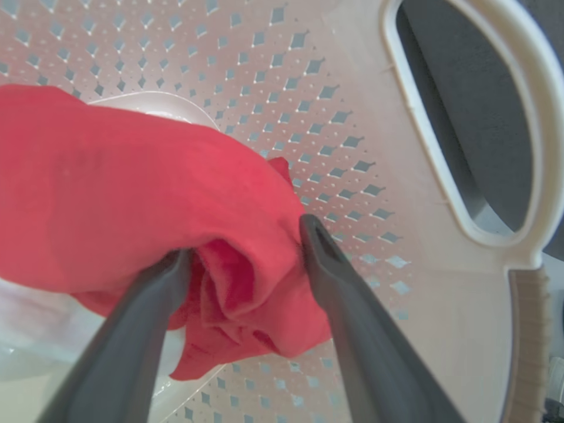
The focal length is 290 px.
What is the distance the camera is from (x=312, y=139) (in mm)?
137

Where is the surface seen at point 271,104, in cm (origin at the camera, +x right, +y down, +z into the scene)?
(-0.5, -5.3, 14.0)

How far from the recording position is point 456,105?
0.26 m

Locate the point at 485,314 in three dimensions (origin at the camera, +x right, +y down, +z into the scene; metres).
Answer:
(0.075, 0.038, 0.111)

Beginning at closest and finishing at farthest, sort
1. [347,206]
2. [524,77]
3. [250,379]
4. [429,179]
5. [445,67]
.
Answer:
[524,77] → [429,179] → [347,206] → [250,379] → [445,67]

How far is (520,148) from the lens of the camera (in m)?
0.24

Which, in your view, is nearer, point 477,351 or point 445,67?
point 477,351

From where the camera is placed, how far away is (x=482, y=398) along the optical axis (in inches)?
4.16

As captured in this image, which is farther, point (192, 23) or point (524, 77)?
point (192, 23)

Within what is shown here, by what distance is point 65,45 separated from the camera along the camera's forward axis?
11.4 cm

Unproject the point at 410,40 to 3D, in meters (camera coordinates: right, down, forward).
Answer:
(0.119, -0.157, 0.264)

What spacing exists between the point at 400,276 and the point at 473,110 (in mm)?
199

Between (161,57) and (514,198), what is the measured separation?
308mm

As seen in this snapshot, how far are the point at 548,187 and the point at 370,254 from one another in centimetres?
7.3

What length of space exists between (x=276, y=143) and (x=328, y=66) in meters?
0.05

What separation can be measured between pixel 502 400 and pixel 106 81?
0.738 ft

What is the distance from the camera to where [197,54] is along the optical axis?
0.14 metres

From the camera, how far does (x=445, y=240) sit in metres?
0.12

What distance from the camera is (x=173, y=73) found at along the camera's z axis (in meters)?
0.15

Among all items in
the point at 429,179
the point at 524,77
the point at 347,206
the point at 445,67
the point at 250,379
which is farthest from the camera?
the point at 445,67

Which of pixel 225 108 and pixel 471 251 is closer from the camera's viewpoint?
pixel 471 251

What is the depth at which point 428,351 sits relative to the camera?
0.12 meters

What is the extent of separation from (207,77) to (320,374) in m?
0.17
